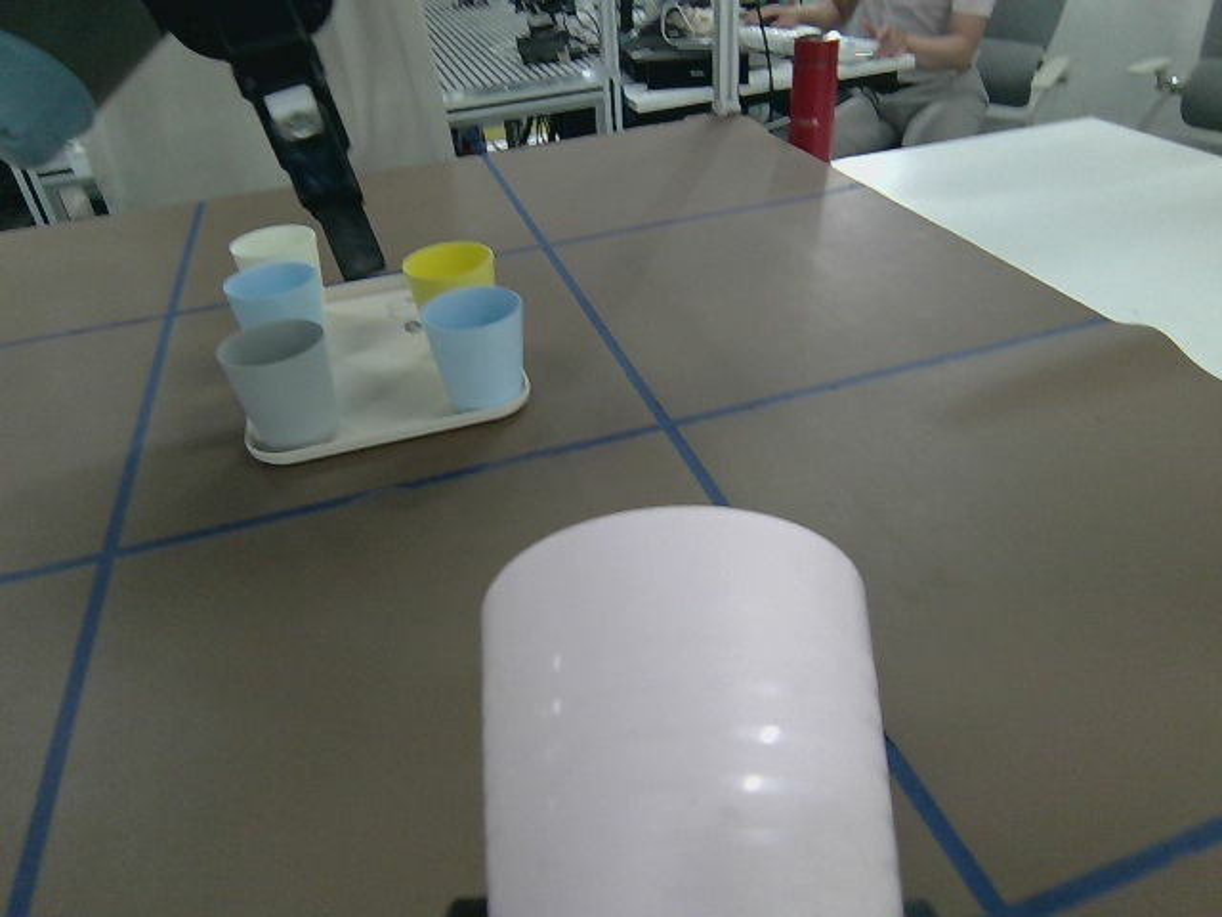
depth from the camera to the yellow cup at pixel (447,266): 0.73 meters
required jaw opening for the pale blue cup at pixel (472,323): 0.07 meters
